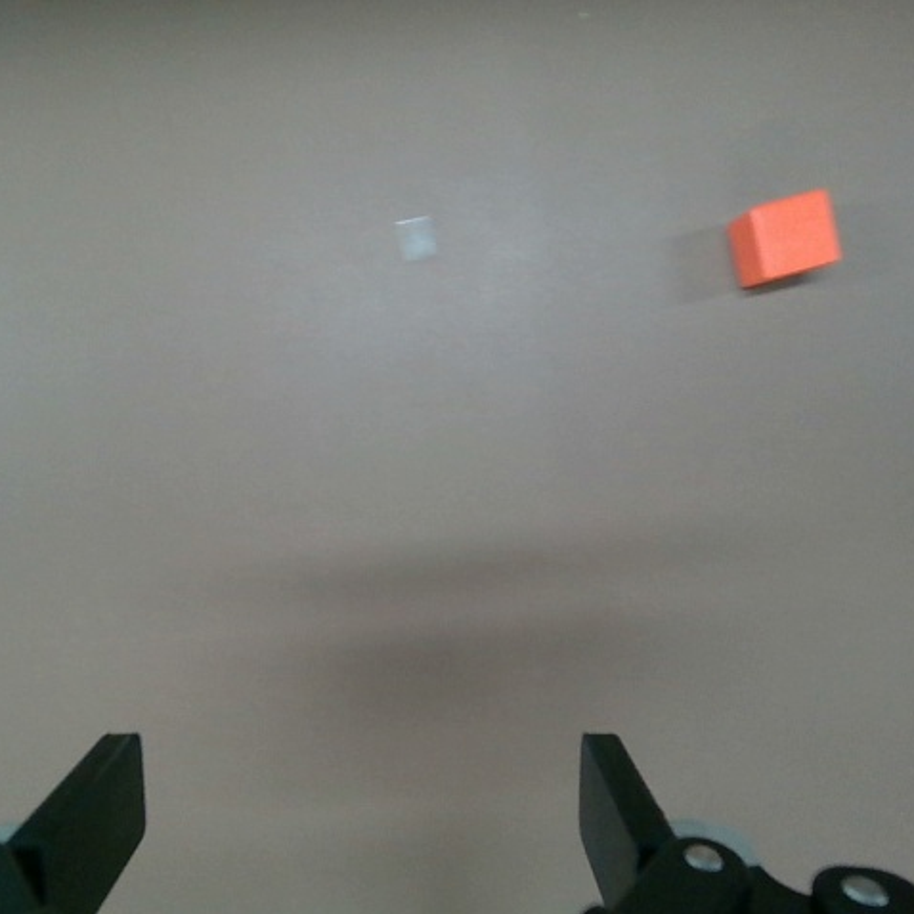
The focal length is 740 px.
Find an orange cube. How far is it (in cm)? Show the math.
Position in the image: (784, 238)
Edge pixels: (774, 201), (794, 274)
Span in the image = √((794 − 774)² + (274 − 201)²) = 76 px
Real span ≈ 5.1 cm
Distance = focal length × real span / span in the image = 740 × 5.1 / 76 = 49.7 cm
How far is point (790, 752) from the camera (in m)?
0.570
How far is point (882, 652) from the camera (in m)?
0.558
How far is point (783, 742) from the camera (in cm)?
57.0
